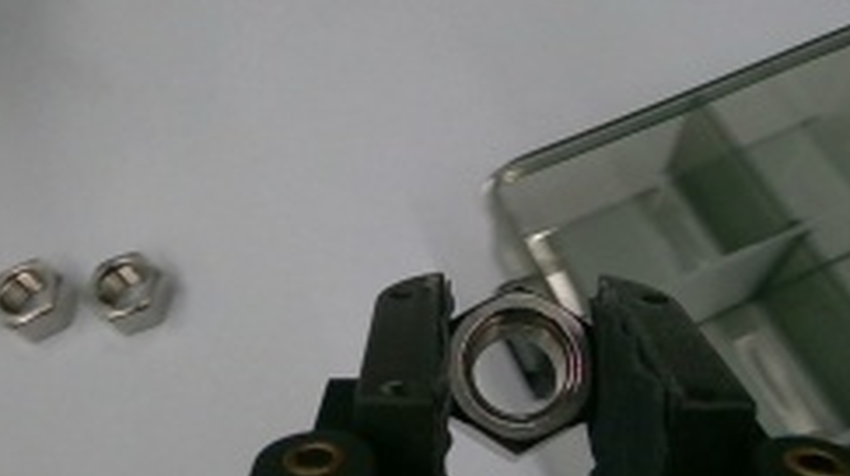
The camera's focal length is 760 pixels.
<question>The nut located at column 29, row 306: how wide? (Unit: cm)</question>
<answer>2.4 cm</answer>
